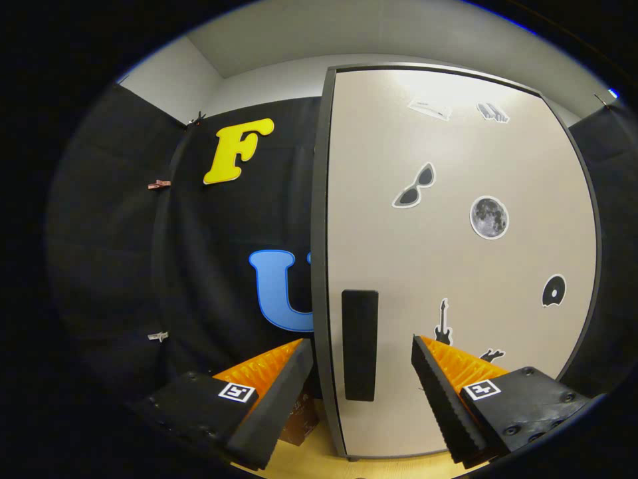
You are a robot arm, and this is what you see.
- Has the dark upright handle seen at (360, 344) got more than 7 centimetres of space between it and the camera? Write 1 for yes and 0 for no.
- 1
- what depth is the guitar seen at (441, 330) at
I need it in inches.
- 6.4 inches
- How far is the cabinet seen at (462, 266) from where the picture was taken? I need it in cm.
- 16.3 centimetres
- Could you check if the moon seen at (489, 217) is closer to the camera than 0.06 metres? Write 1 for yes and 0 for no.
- 0
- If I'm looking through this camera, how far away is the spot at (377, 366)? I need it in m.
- 0.172 metres
